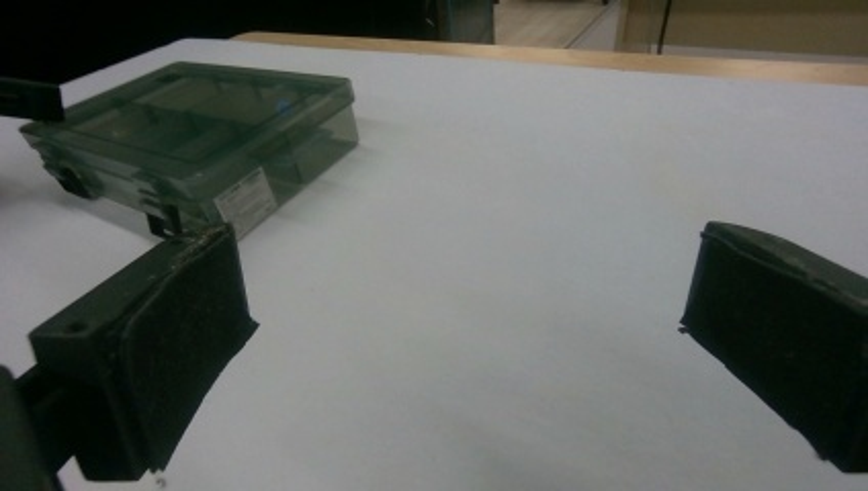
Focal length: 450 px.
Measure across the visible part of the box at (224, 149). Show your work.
True span ≈ 20.9 cm
Opposite edges: (35, 149), (351, 149)
Apparent span = 351 − 35 = 316 px
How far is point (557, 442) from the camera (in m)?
0.15
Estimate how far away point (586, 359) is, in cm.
16.8
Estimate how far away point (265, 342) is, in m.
0.20
